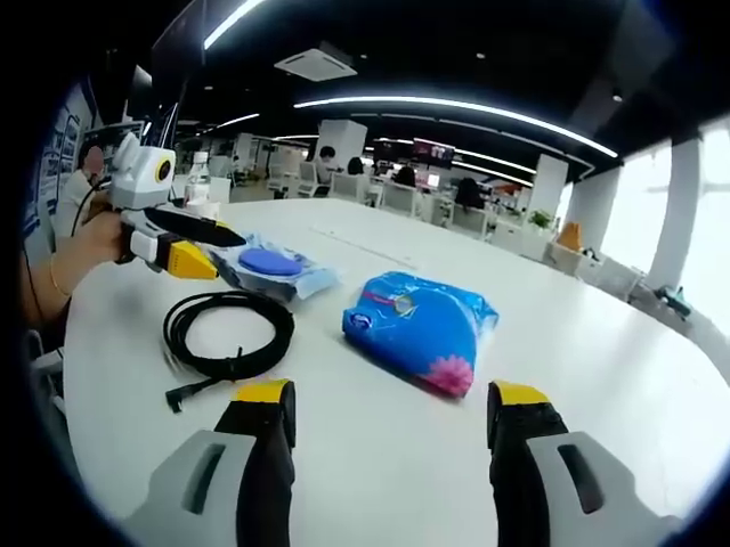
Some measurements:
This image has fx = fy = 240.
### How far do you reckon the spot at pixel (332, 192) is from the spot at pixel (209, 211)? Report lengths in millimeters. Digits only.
3318

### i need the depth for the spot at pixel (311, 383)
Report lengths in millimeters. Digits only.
176

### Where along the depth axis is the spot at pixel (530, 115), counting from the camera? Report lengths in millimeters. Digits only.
2885

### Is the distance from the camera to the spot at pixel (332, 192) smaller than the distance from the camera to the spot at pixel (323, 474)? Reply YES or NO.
NO

